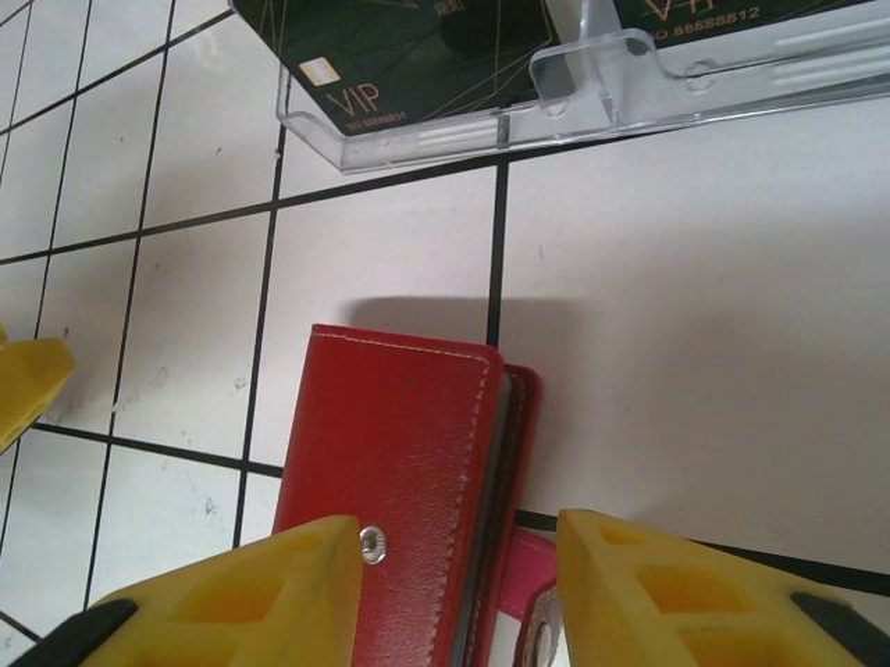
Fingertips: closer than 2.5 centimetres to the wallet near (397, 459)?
no
